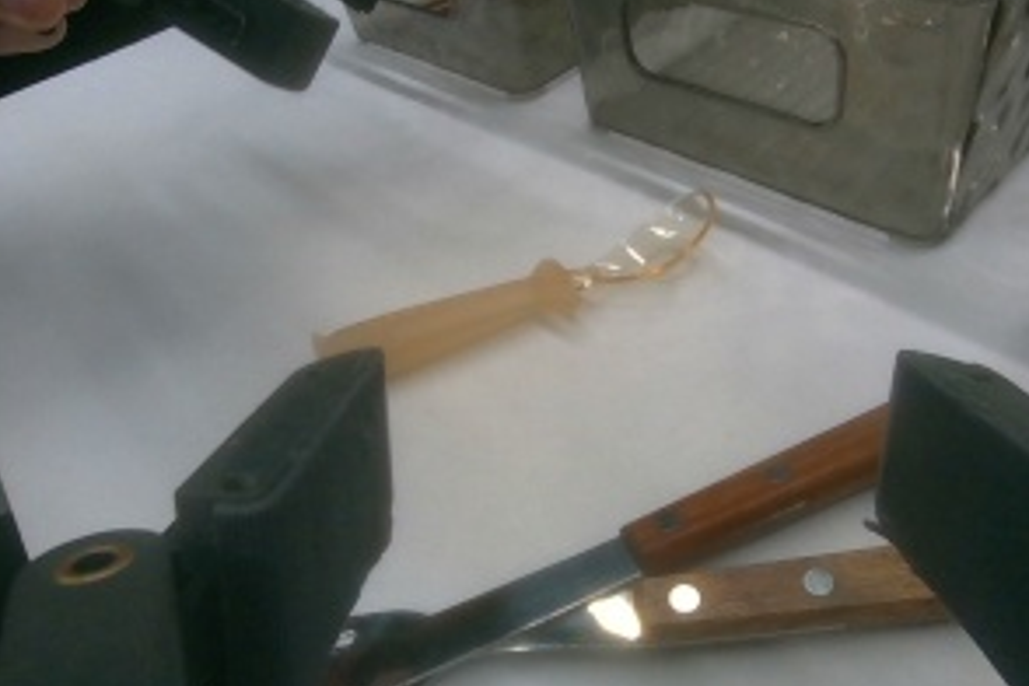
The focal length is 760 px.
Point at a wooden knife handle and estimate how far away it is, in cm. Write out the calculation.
Position in the image: (810, 474)
Endpoints: (750, 466), (777, 523)
Size in the image = √((777 - 750)² + (523 - 466)²) = 63 px
Physical size ≈ 1.3 cm
Depth = focal length · physical size / size in the image = 760 · 1.3 / 63 = 15.7 cm
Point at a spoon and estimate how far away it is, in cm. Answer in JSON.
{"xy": [439, 327], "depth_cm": 23.1}
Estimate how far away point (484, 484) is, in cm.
19.8
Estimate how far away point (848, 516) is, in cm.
17.3
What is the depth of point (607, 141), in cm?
30.1
